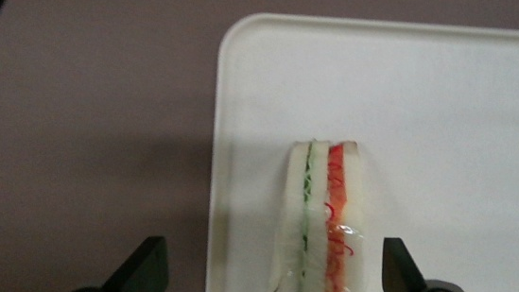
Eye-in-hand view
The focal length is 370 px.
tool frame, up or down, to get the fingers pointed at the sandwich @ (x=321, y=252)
down

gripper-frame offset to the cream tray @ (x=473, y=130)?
right 0.140 m / up 0.028 m / forward 0.120 m

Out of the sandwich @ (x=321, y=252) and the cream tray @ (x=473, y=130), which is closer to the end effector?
the sandwich

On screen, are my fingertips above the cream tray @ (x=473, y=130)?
no

